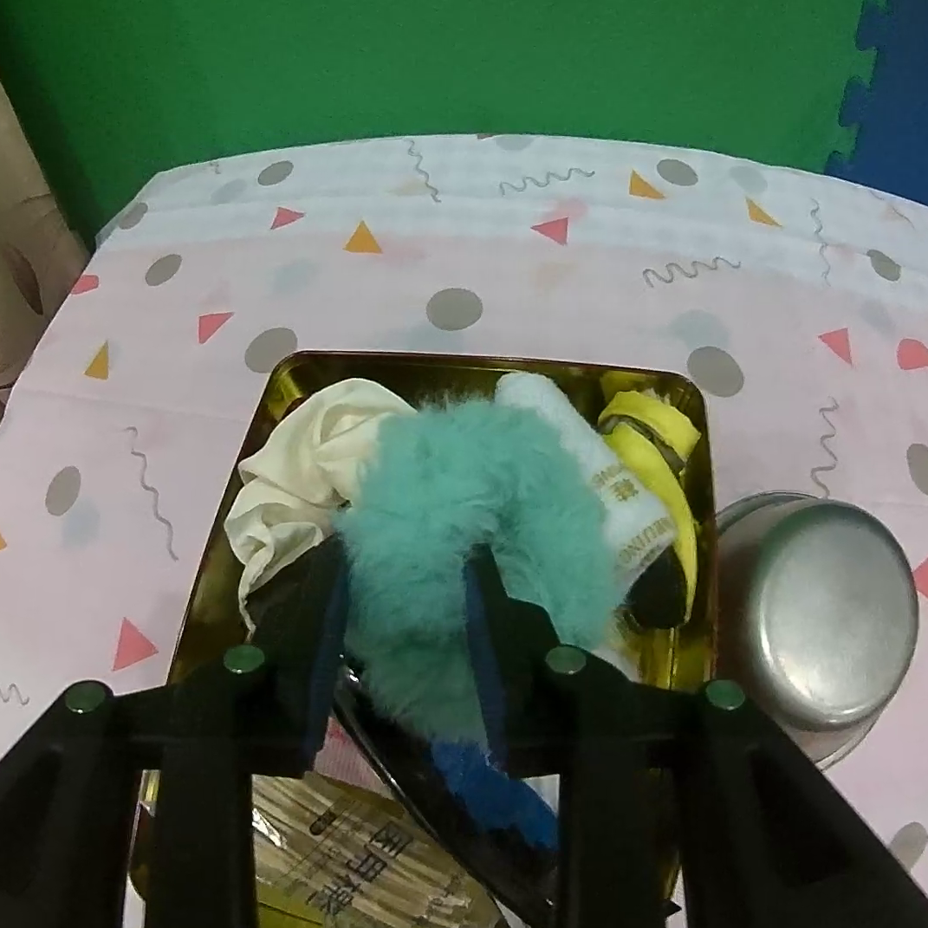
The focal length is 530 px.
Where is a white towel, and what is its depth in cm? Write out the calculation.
Pixel: (308, 467)
Edge pixels: (236, 556), (376, 384)
Apparent size = √((376 - 236)² + (556 - 384)²) = 222 px
Physical size ≈ 7.2 cm
Distance from the camera = focal length · physical size / apparent size = 530 · 7.2 / 222 = 17.2 cm
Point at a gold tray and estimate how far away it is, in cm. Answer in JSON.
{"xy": [673, 658], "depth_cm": 15.6}
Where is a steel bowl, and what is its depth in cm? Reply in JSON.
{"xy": [818, 596], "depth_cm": 13.6}
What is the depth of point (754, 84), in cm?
27.4
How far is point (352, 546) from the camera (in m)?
0.119
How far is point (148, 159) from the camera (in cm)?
46.1
